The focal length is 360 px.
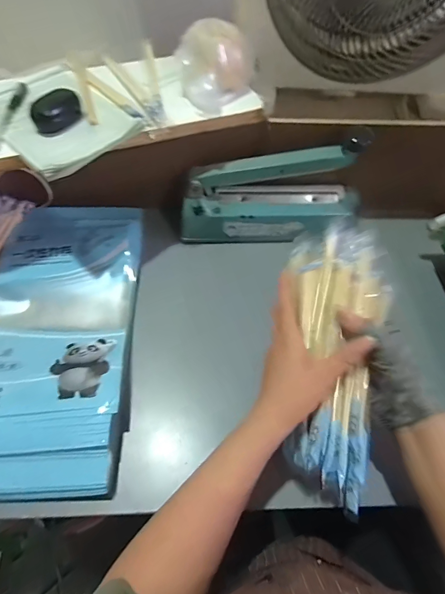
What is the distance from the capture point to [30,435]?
15.83 inches

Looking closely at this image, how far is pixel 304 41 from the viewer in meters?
0.535

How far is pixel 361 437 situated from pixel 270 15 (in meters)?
0.570

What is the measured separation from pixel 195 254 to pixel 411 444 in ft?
1.917

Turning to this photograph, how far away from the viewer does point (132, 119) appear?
47.5cm

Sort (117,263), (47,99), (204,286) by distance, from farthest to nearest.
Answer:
(204,286) > (117,263) > (47,99)

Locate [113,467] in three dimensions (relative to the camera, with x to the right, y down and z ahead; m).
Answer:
(-0.125, 0.194, 0.406)

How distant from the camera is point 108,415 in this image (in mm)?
410

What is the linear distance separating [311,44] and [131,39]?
16.97 inches

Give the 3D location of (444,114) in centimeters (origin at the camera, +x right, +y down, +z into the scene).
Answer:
(38.4, -31.4, 61.4)

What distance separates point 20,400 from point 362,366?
0.387 metres

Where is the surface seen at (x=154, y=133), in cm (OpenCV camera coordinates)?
(-9.1, -22.0, 47.7)

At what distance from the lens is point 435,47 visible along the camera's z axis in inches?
21.17

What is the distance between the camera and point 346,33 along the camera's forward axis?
20.04 inches

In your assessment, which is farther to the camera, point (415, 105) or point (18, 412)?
point (415, 105)

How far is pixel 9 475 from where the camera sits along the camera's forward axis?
398 millimetres

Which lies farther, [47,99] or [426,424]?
[47,99]

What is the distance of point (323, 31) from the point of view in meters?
0.522

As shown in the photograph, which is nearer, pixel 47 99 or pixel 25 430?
pixel 25 430

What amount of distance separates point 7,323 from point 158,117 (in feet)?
1.162

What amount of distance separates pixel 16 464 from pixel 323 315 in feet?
1.231

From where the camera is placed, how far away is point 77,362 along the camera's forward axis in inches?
17.94

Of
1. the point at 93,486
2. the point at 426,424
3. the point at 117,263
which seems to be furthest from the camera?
the point at 117,263
